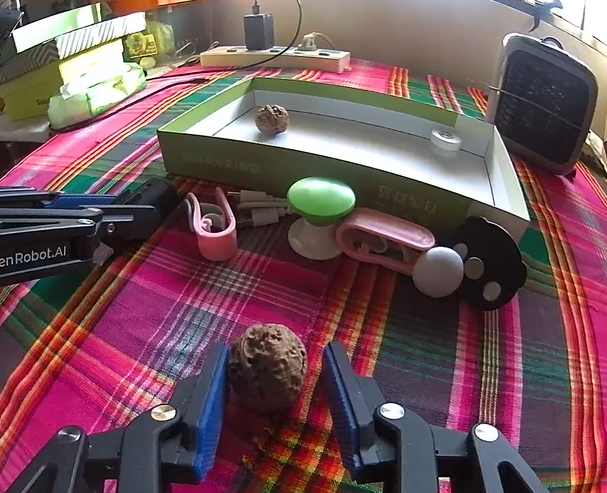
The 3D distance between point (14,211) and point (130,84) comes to 38.0 cm.
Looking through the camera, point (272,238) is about 17.8 cm away.
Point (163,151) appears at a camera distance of 20.9 cm.
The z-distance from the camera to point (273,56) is 45.7 cm.
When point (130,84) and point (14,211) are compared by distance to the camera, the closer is point (14,211).
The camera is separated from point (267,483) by 9.0 cm.
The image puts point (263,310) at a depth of 14.4 cm.
